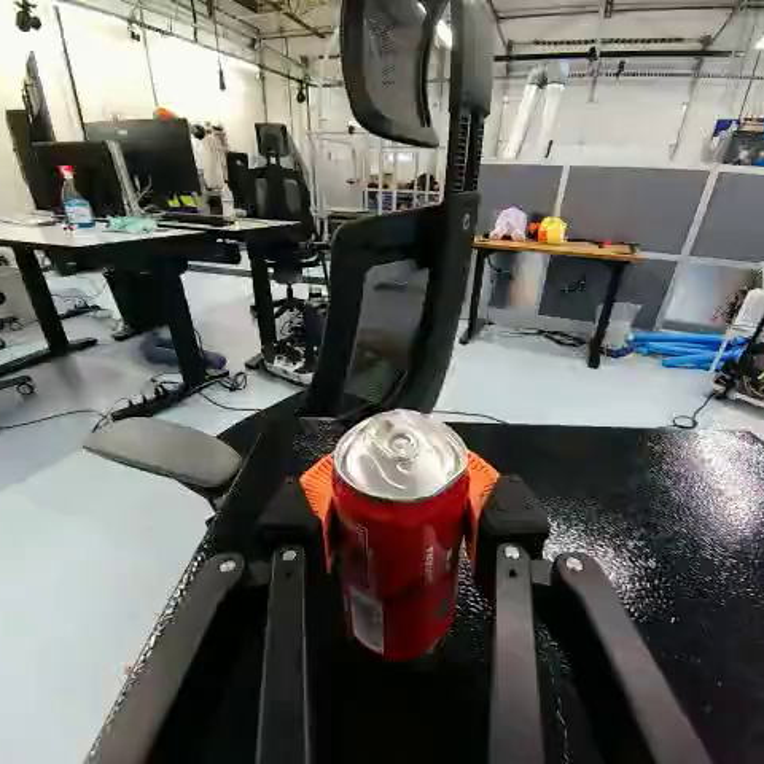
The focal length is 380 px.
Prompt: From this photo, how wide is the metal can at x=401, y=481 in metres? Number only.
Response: 0.050

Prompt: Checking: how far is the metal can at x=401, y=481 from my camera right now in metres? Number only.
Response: 0.139

